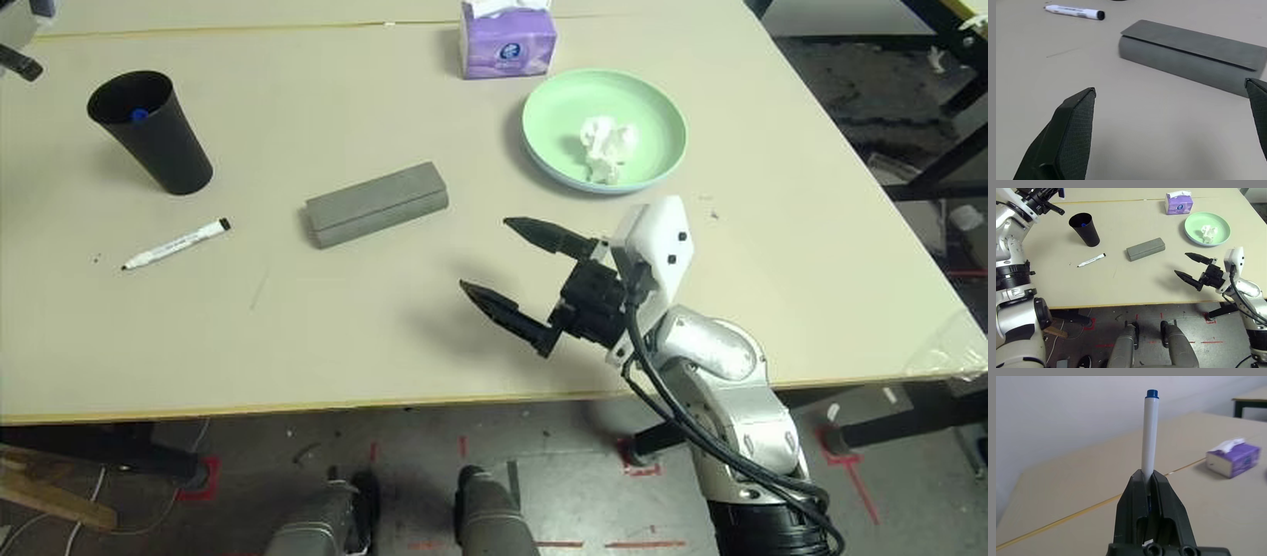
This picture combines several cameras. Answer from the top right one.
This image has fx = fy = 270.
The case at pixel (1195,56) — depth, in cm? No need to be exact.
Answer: 25 cm
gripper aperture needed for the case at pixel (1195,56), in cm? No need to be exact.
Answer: 5 cm
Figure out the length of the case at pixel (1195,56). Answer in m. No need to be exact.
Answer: 0.14 m
